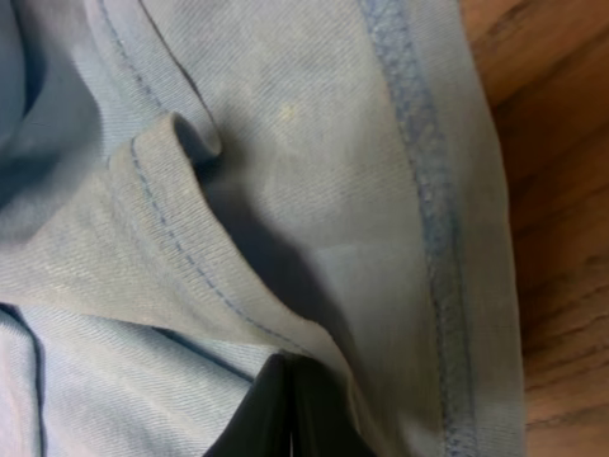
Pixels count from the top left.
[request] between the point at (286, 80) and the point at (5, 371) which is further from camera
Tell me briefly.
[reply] The point at (5, 371).
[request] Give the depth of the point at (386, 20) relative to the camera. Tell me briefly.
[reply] I'd say 2.9 inches.
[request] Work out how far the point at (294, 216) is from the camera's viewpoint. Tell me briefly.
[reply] About 3.3 inches from the camera.
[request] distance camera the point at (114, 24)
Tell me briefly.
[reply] It's 3.6 inches away.
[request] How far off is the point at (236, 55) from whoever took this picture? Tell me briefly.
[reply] Estimated at 3.3 inches.
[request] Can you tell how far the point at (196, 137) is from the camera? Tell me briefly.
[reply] Looks like 3.5 inches.
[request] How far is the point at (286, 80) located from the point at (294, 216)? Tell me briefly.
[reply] ~1.1 inches
